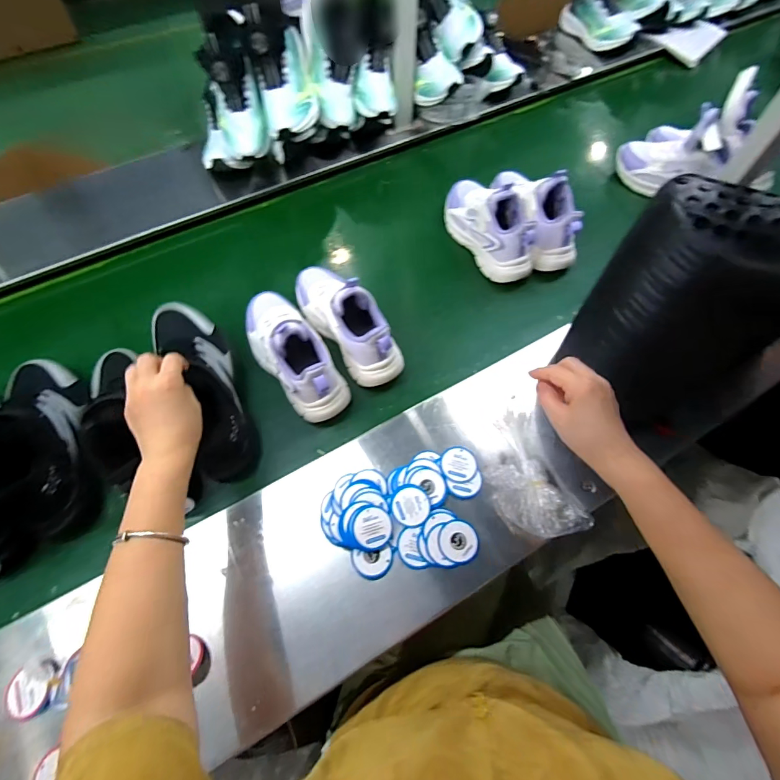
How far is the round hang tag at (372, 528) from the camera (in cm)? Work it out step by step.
Edge pixels: (372, 505), (372, 551)
Real span across the view ≈ 5.5 cm
Apparent span = 551 - 505 = 46 px
Focal length ≈ 390 px
Distance = focal length × real span / apparent span = 390 × 5.5 / 46 = 46.6 cm
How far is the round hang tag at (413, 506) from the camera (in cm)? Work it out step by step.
Edge pixels: (410, 485), (410, 527)
Real span across the view ≈ 5.2 cm
Apparent span = 527 - 485 = 42 px
Distance = focal length × real span / apparent span = 390 × 5.2 / 42 = 48.3 cm
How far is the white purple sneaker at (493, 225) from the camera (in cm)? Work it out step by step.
Edge pixels: (490, 187), (491, 281)
Real span across the view ≈ 17.1 cm
Apparent span = √((491 - 490)² + (281 - 187)²) = 94 px
Distance = focal length × real span / apparent span = 390 × 17.1 / 94 = 70.9 cm
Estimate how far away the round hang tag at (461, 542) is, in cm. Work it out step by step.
Edge pixels: (458, 520), (458, 565)
Real span across the view ≈ 5.5 cm
Apparent span = 565 - 520 = 45 px
Distance = focal length × real span / apparent span = 390 × 5.5 / 45 = 47.7 cm
